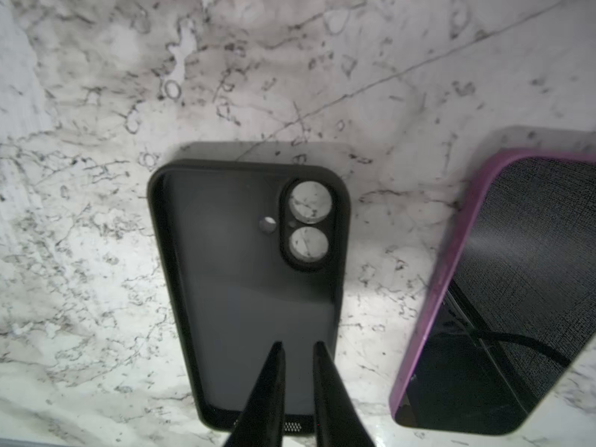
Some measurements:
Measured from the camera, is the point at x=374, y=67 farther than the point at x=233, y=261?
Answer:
No
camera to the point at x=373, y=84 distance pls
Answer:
~8.0 centimeters
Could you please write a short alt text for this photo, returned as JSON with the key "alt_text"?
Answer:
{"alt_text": "A black phone case and a purple-rimmed device on a marble-patterned surface, seen from above a robot gripper."}
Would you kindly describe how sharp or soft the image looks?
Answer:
The image looks somewhat soft and slightly grainy, though the main objects are still clear.
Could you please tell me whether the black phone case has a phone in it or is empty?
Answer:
It is empty.
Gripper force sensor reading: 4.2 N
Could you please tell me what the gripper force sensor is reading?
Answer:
4.2 N
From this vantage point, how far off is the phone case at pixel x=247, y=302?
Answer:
~11.8 centimeters
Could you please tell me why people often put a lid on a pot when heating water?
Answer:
A lid traps heat and steam, so the water comes to the boil faster and uses less energy.
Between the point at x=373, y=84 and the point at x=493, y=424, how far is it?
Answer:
~18.2 centimeters
